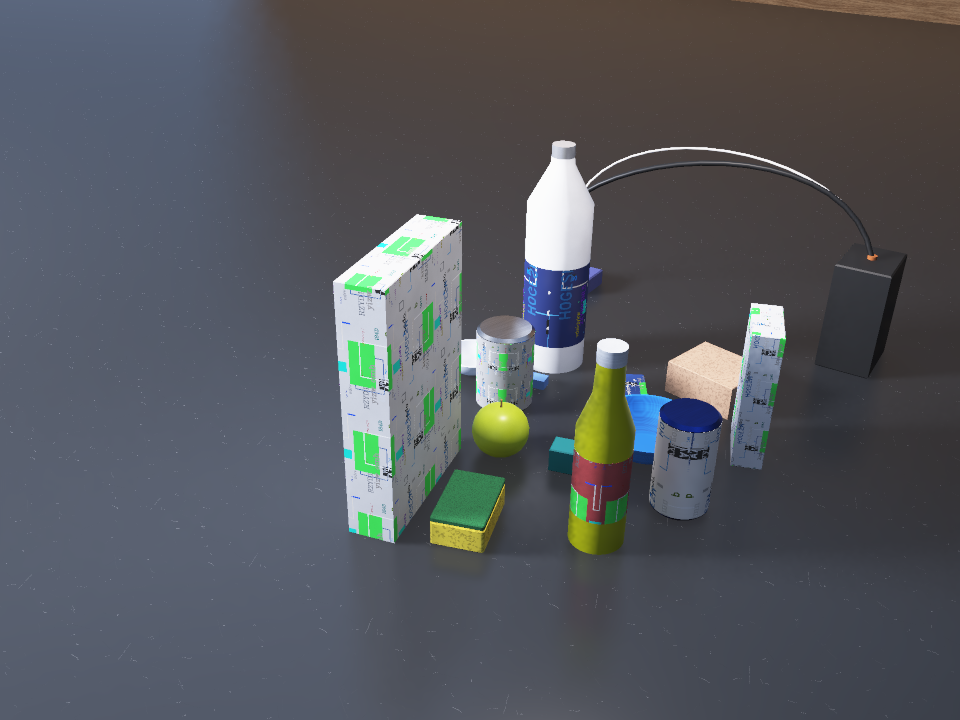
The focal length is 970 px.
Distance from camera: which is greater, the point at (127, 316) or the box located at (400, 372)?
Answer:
the point at (127, 316)
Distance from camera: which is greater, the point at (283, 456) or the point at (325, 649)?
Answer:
the point at (283, 456)
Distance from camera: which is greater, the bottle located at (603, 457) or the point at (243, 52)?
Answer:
the point at (243, 52)
